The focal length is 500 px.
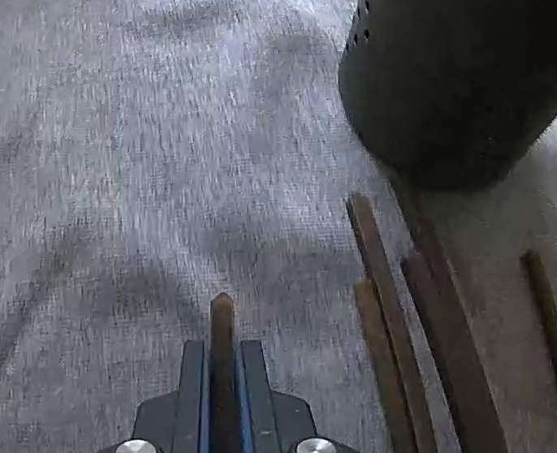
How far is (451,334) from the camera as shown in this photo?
5.45 inches

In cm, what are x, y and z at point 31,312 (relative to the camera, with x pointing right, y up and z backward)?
(-6.8, -2.4, -12.4)

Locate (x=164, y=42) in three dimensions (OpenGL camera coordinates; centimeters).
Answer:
(-4.0, 6.8, -17.0)

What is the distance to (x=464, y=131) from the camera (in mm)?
134

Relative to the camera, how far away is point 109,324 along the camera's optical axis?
12.6cm

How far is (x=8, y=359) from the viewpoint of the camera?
11.7 cm

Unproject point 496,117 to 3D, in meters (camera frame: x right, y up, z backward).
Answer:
(0.060, 0.029, -0.125)

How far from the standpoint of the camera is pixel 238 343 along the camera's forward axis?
0.130 meters

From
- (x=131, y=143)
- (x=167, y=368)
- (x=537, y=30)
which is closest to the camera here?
(x=537, y=30)

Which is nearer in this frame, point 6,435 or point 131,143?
point 6,435

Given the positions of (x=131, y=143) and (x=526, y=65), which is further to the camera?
(x=131, y=143)

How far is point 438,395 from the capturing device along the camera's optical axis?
13.2 centimetres

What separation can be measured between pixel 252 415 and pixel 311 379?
0.146 feet

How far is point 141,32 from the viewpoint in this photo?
0.561ft

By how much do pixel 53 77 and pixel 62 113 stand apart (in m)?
0.018

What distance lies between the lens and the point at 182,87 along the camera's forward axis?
0.533 feet

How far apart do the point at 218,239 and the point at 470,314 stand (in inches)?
3.15

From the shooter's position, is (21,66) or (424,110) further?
(21,66)

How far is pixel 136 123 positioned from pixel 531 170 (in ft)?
0.472

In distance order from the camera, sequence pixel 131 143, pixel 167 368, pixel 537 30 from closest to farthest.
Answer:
1. pixel 537 30
2. pixel 167 368
3. pixel 131 143

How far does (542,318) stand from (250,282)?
0.098m

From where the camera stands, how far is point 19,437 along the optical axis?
0.109 meters

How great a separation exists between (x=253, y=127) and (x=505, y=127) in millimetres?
78
